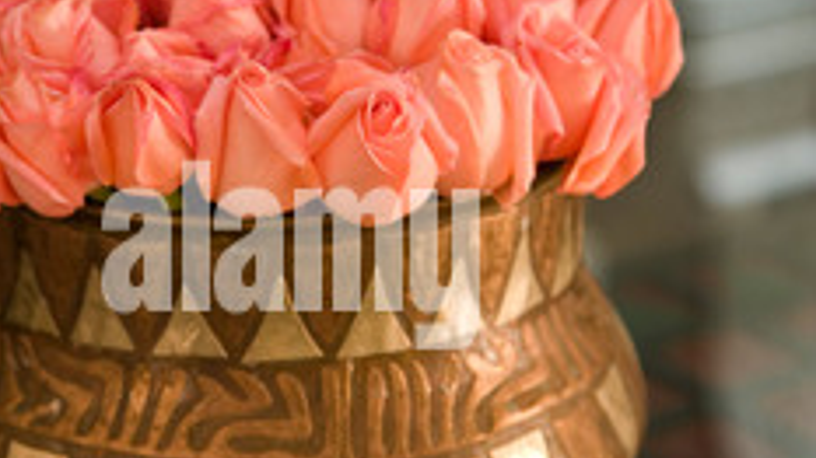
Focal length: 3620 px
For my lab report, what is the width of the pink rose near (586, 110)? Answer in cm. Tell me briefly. Around 3.7 cm, I'd say.
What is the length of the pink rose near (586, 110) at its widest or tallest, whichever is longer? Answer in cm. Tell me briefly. I'd say 5.5 cm.
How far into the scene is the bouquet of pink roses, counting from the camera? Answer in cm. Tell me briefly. It's roughly 117.9 cm from the lens.
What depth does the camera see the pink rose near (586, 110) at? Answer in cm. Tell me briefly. Estimated at 115.4 cm.
